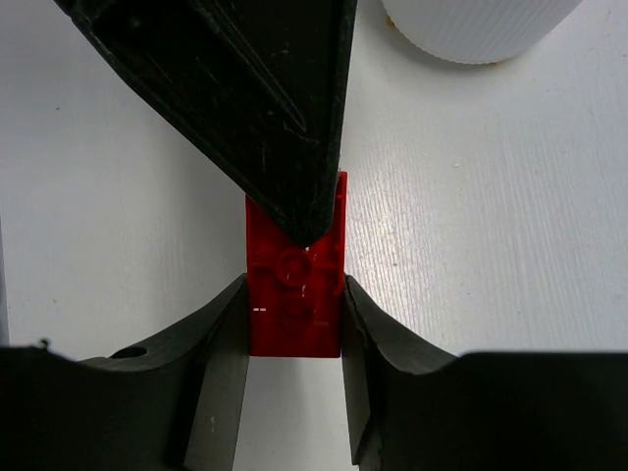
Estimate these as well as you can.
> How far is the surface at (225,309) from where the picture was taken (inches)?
Roughly 4.1in.
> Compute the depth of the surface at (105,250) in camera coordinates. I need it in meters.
Roughly 0.289m.
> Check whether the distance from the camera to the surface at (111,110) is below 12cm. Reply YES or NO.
NO.
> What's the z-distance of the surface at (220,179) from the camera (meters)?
Roughly 0.294m.
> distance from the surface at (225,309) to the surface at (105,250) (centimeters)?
Roughly 22.8cm.
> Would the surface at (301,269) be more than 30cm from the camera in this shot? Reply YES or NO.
NO.
